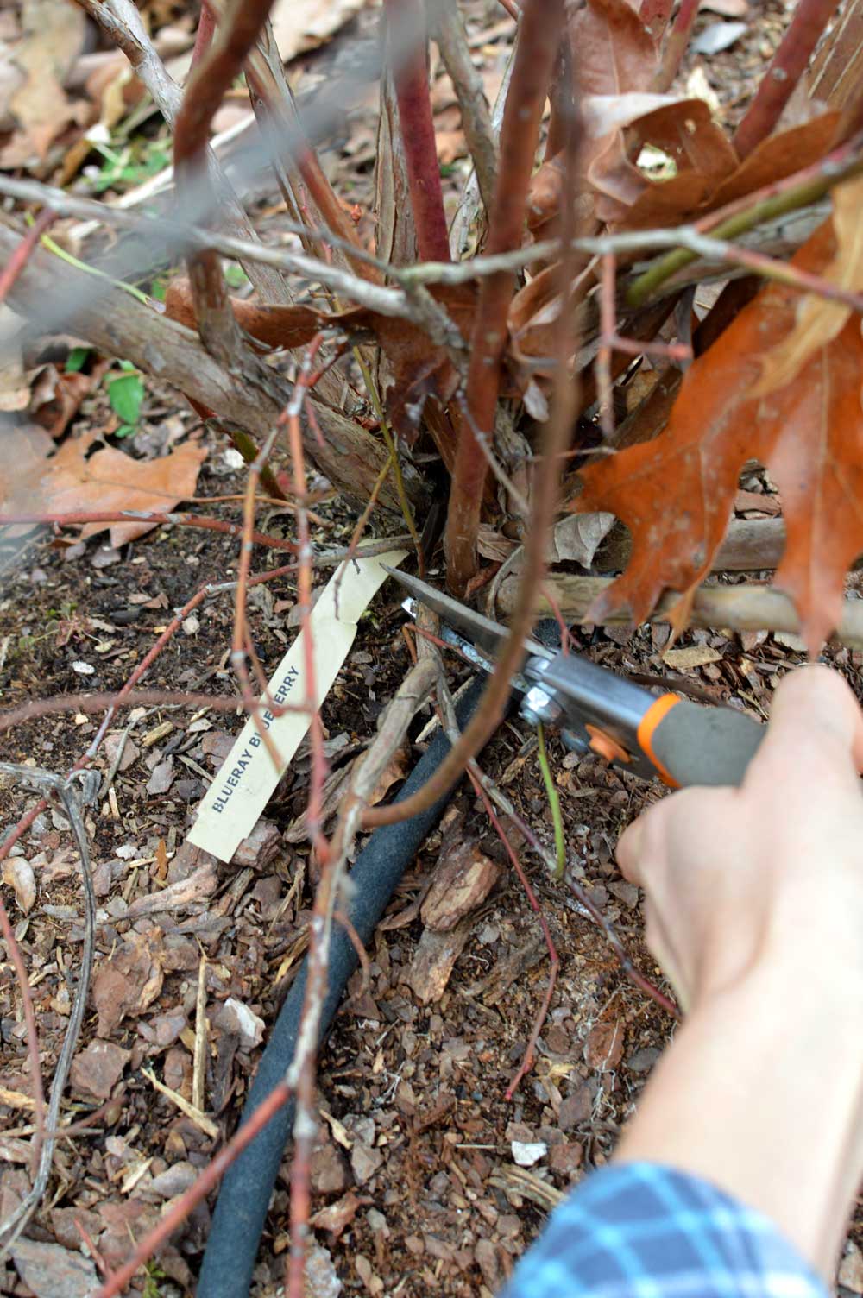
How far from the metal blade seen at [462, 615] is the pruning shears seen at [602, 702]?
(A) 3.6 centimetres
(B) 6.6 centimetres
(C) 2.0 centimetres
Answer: B
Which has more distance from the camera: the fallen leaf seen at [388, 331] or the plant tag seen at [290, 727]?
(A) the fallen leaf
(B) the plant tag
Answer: B
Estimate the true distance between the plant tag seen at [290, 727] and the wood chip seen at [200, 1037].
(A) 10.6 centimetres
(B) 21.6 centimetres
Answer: A
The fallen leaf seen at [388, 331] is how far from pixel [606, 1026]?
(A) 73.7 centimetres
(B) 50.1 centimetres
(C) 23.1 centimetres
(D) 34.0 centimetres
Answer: C
